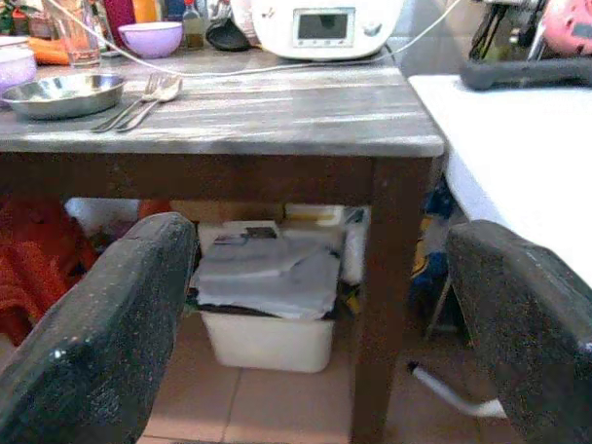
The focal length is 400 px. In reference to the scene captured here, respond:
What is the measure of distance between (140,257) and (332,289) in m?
0.863

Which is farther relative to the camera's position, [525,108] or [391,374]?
[391,374]

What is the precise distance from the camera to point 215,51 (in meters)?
0.964

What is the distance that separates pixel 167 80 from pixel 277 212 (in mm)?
516

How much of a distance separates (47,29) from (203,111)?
2.523ft

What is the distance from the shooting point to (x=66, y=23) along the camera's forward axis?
0.771 metres

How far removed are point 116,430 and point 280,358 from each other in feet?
3.290

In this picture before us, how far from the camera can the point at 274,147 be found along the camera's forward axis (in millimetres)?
425

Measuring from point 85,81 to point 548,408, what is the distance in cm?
69.6

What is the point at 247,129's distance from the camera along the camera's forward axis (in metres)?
0.454

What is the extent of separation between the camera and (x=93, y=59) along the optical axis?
82.5cm

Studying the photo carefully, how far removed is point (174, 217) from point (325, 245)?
927 mm

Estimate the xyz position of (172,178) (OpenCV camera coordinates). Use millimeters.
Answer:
(-148, -52, 473)

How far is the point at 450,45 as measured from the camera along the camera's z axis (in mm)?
979

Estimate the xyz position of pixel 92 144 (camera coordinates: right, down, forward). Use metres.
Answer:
(-0.235, -0.089, 0.452)

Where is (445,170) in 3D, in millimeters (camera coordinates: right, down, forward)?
(159, -54, 421)

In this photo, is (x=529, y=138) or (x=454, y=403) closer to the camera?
(x=529, y=138)

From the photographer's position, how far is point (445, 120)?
0.482 metres

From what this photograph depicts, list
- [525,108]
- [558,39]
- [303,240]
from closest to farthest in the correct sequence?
[525,108] < [558,39] < [303,240]

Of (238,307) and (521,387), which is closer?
(521,387)

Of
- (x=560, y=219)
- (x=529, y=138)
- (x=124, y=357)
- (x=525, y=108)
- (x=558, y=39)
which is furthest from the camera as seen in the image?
(x=558, y=39)

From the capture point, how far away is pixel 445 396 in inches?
34.94

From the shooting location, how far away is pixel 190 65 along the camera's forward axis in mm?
806
